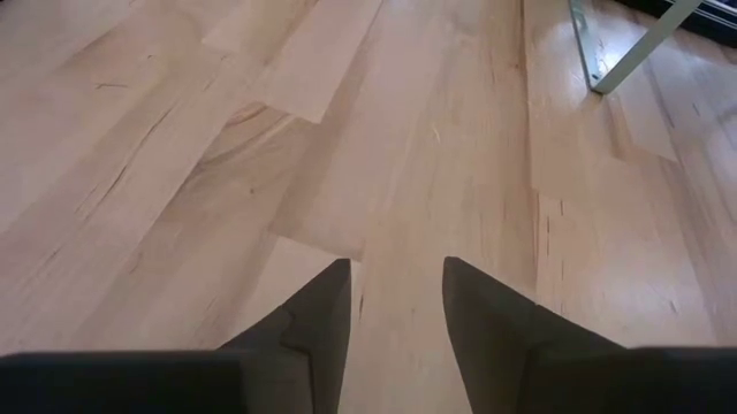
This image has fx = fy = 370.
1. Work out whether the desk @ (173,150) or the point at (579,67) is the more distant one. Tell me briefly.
Probably the point at (579,67).
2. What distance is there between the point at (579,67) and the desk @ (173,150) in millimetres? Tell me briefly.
approx 354 mm
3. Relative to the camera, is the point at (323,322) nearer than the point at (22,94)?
yes
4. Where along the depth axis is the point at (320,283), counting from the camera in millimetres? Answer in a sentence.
It's roughly 85 mm from the lens.
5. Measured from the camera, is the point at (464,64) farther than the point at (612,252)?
yes
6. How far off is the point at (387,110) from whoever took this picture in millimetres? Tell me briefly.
Depth: 244 mm.
